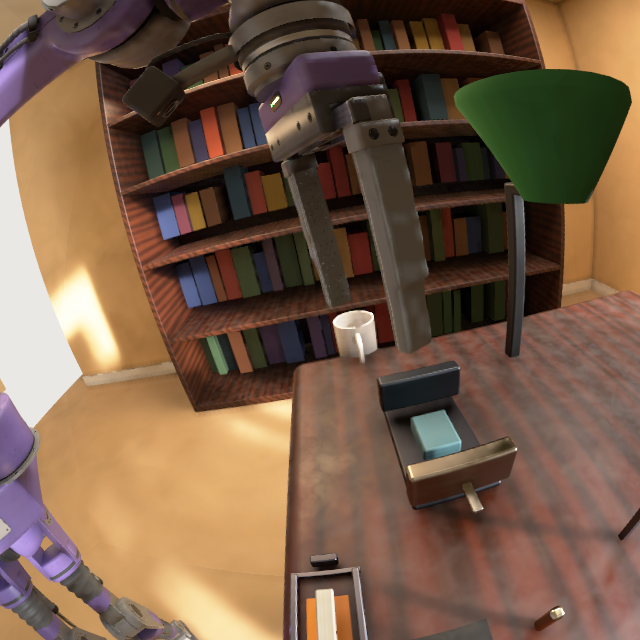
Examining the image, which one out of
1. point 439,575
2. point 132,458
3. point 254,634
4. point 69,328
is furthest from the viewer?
point 69,328

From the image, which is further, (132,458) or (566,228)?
(566,228)

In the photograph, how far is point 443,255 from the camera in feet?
6.282

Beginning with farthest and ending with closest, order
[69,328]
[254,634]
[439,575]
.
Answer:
[69,328] → [254,634] → [439,575]

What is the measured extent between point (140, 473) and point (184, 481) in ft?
1.044

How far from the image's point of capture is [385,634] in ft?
0.667

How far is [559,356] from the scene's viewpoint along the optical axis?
524mm

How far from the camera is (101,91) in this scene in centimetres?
116.5

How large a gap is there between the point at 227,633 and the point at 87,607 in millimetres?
652

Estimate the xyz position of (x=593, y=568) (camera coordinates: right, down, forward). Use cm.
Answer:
(28.6, 26.0, 18.3)

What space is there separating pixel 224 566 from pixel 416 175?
214.3cm

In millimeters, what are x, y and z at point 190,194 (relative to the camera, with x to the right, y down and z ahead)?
(-765, -741, 1733)

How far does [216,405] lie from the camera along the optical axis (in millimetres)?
1931

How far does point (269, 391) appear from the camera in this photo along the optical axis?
1957 millimetres

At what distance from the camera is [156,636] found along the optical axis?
49.9cm

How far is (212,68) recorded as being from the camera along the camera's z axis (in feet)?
0.415

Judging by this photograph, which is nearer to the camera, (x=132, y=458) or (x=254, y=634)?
(x=254, y=634)

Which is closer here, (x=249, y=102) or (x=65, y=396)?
(x=249, y=102)

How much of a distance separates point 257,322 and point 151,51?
160.5 centimetres

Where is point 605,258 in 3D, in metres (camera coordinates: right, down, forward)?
(2.543, -0.548, 2.096)

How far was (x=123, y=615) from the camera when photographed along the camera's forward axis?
437 millimetres

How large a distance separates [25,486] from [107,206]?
7.431ft

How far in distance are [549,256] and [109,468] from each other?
9.992ft
